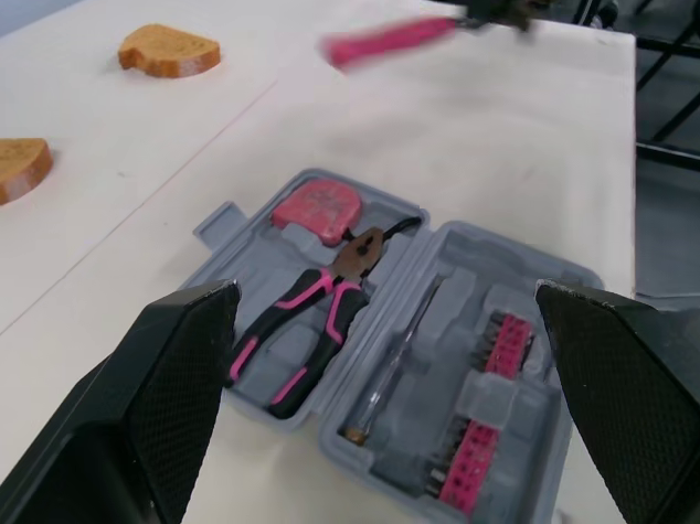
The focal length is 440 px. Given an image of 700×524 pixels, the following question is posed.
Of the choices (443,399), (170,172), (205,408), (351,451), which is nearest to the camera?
(205,408)

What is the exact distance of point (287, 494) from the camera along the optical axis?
0.23m

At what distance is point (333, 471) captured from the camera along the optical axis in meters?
0.23

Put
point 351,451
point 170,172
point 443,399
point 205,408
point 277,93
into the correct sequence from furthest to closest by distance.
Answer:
point 277,93 → point 170,172 → point 443,399 → point 351,451 → point 205,408

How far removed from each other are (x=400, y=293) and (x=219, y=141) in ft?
0.84

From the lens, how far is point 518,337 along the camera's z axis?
0.892 feet

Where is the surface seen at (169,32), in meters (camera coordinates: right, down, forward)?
(-0.222, -0.283, 0.530)

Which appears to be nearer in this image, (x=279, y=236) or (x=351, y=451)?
(x=351, y=451)

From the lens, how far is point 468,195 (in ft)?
1.25

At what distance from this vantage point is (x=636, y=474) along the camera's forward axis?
0.07 m

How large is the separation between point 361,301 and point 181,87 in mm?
367

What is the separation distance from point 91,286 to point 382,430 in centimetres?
22.8

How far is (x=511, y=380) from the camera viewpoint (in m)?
0.25

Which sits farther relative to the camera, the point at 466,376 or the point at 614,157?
the point at 614,157

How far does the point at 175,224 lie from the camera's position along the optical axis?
35.2 centimetres

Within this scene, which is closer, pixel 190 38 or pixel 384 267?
pixel 384 267

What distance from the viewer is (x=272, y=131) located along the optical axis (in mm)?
441

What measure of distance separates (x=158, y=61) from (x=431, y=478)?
506 mm

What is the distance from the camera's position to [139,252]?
33.1 centimetres

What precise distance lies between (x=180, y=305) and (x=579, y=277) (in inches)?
11.75

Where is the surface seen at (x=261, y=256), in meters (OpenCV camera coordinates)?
(-0.065, -0.004, 0.317)

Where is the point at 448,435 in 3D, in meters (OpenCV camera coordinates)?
(0.054, 0.095, 0.240)

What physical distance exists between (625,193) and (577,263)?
4.50 inches
